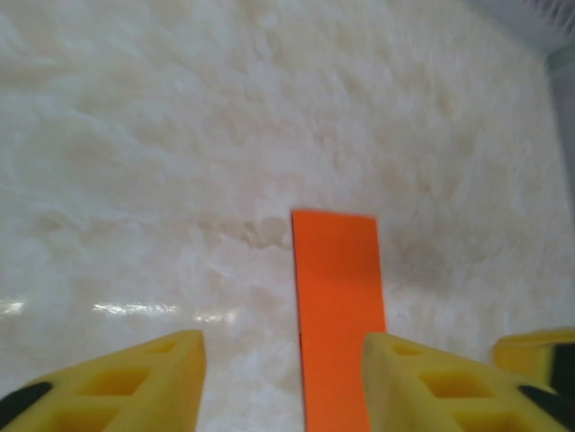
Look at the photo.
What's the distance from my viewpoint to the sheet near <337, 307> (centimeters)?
approx. 30.2 cm
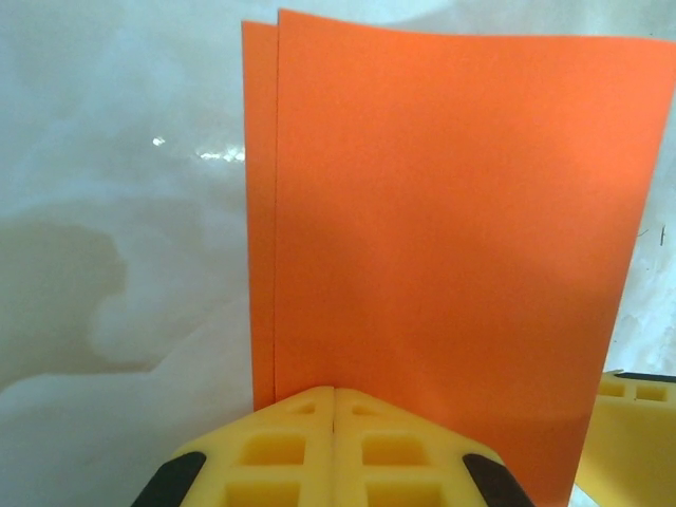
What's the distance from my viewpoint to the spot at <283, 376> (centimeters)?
approx. 8.3 cm
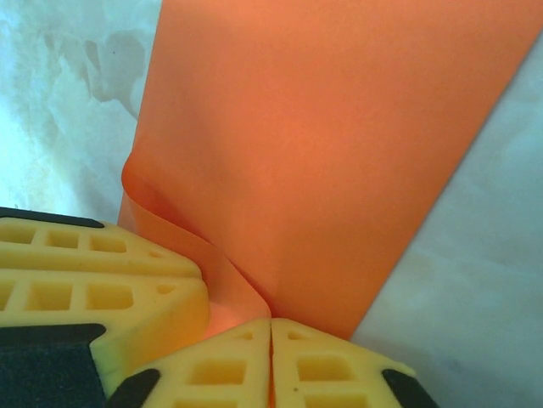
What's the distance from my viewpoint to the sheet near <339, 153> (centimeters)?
approx. 7.6 cm
